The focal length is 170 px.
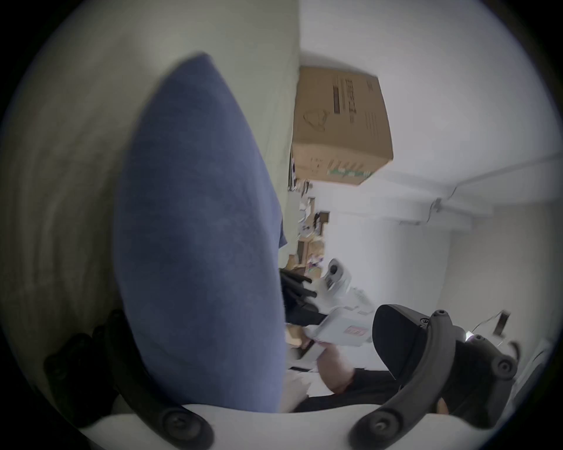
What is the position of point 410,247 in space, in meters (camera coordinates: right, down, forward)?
(2.817, 0.481, 2.912)

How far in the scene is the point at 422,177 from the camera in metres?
1.825

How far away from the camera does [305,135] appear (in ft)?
2.170

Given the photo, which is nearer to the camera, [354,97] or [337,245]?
[354,97]

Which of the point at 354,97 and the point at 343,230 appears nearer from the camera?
the point at 354,97

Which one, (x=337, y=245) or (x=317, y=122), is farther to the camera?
(x=337, y=245)

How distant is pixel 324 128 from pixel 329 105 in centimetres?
15.5

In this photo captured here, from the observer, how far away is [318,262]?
249.8 cm

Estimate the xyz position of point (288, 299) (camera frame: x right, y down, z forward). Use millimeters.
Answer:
(9, 93, 197)

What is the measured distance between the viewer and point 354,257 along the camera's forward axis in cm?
303.4

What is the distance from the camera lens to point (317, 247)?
246.6cm

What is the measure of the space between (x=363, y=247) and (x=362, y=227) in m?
0.403

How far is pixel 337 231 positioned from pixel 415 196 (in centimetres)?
176.2

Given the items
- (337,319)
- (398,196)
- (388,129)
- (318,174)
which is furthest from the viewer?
(398,196)

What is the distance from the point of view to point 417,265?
284.2cm

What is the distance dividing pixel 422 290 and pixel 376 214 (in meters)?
2.238

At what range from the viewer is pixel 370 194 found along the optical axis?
9.706ft

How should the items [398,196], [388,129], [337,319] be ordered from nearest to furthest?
1. [337,319]
2. [388,129]
3. [398,196]

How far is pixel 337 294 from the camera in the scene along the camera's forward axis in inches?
8.09

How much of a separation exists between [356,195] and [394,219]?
3.409ft

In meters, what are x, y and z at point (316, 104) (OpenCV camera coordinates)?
(0.169, -0.593, 0.662)

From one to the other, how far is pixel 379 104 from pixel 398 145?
974mm

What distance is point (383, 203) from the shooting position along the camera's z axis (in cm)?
293.8
